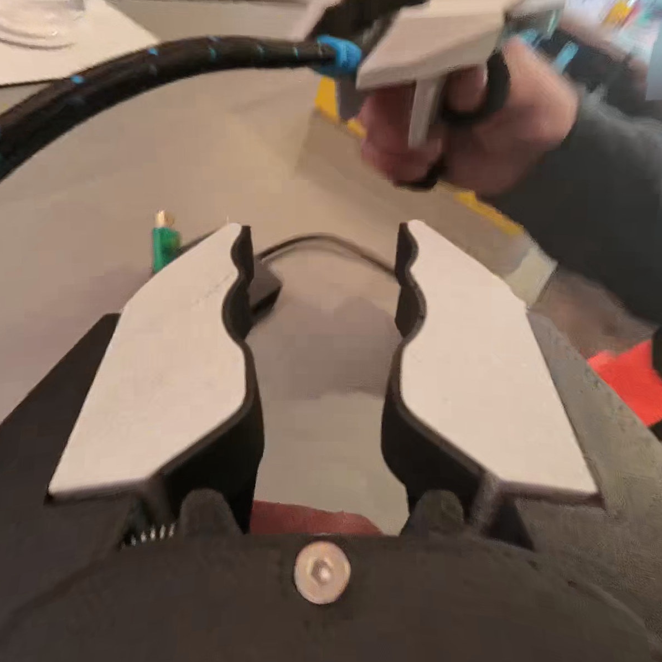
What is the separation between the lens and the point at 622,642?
0.050 m

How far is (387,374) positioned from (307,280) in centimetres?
8.3

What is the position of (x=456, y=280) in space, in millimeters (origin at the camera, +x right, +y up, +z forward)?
(28, 13, 100)

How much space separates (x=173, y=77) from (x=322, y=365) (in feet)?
0.689

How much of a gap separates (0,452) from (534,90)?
0.251 metres

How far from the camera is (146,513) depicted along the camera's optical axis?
2.63 inches

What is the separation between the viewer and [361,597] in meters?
0.052

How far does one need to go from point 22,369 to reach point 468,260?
205 mm

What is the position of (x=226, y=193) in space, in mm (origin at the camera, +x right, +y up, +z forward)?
(-81, 110, 332)

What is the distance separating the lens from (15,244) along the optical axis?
24.3 centimetres

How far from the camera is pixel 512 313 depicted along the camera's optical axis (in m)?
0.092

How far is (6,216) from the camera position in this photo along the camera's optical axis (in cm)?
25.1

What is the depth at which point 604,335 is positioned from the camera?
1.727m

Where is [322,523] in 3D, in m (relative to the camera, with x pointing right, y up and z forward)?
(-0.003, -0.082, 0.214)

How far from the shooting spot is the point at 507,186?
0.857ft

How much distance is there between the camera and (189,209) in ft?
1.011
